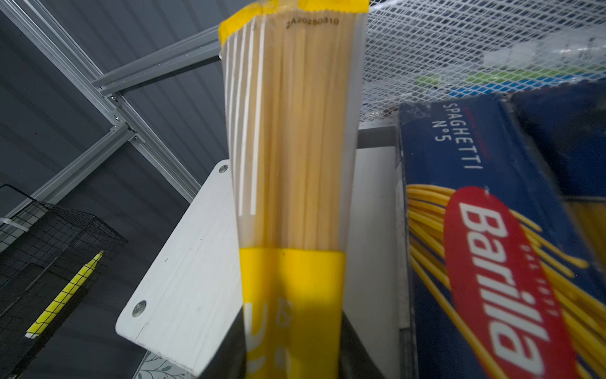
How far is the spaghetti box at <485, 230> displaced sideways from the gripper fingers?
The left-right offset of the spaghetti box at <485, 230> with respect to the end effector is 9cm right.
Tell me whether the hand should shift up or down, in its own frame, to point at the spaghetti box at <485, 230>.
In the end effector's frame, pointing straight at the spaghetti box at <485, 230> requires the gripper to move up.
